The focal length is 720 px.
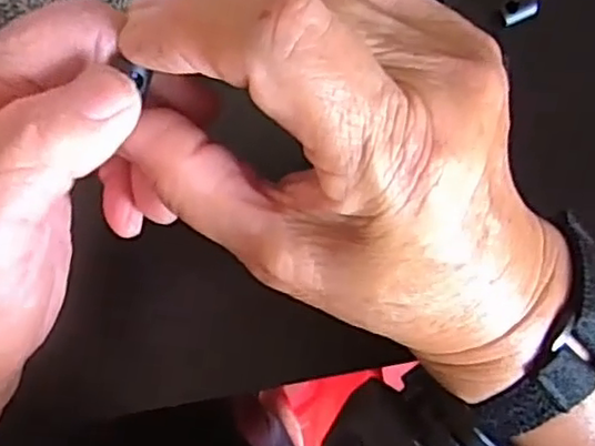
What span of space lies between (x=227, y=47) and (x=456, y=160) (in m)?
0.052

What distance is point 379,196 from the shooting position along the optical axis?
0.149 meters

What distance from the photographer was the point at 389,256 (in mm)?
164

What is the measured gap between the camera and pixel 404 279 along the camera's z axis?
171 mm

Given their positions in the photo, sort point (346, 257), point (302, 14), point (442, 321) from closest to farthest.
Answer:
point (302, 14) < point (346, 257) < point (442, 321)

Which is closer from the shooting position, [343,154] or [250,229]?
[343,154]

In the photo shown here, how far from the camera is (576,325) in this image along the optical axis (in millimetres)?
211

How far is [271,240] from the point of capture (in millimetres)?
178

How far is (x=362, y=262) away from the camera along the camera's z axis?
169mm

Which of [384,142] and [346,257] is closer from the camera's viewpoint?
[384,142]

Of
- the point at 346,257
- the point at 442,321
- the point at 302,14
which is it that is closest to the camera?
the point at 302,14

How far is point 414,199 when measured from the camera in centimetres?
15.0

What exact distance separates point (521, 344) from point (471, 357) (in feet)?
0.049

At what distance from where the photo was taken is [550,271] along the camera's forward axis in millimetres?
212

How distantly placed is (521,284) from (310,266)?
0.209 feet

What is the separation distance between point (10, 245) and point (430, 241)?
0.308 ft

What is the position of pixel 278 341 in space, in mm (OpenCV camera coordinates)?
(-8, 49, 304)

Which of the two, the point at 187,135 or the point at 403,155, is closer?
the point at 403,155

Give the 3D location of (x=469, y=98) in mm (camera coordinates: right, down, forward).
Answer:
(36, -26, 152)

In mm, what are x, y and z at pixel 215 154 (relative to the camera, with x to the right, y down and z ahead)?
(-20, -17, 183)

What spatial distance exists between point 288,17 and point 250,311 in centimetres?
19.0

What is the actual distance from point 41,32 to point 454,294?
12.1cm

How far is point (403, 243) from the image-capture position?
0.525ft
